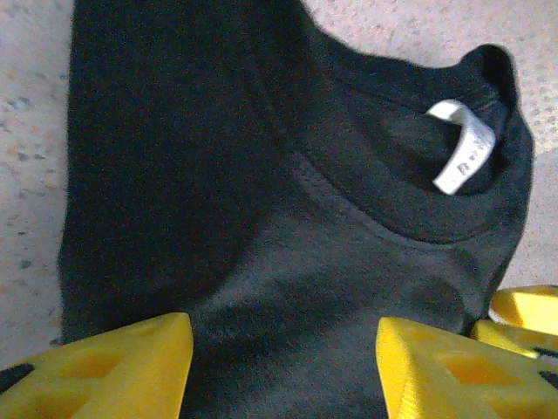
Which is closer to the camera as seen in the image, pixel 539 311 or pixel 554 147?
pixel 539 311

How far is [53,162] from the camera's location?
0.346ft

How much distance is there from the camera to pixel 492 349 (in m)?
0.070

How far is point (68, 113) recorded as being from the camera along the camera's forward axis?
10.6 centimetres

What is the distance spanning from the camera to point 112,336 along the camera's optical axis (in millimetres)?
76

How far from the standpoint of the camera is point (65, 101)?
0.108 m

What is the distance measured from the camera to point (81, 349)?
2.76 inches

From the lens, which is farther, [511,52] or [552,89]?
[552,89]

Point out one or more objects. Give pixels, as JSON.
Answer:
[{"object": "small white neck tag", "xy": [460, 144]}]

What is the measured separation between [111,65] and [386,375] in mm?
121

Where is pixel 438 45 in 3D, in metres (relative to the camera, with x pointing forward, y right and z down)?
(0.235, 0.111, -0.114)

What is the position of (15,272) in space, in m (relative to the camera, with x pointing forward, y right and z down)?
(0.099, -0.078, 0.019)

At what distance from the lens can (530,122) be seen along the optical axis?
0.325 metres

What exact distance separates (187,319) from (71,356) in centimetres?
2.9

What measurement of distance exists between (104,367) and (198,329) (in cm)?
4.2

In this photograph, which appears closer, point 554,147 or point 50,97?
point 50,97

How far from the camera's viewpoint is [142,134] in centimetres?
10.7

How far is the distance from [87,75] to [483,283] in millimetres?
209
